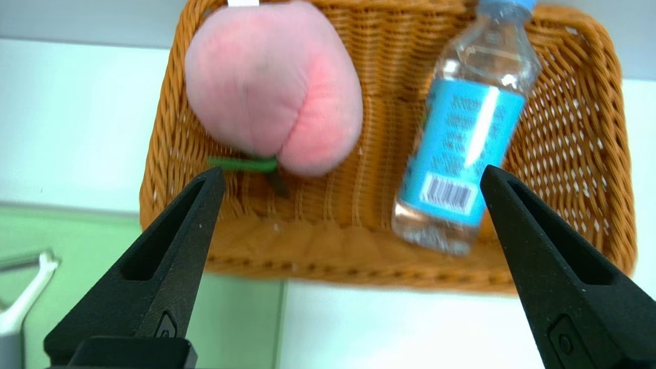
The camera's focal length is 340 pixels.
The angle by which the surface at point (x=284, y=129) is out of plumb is 37 degrees.
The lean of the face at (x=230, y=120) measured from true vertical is 42 degrees.
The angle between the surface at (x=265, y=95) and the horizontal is 30 degrees.
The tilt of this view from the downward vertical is 14 degrees.
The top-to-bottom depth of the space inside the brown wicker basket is 7.9 cm.
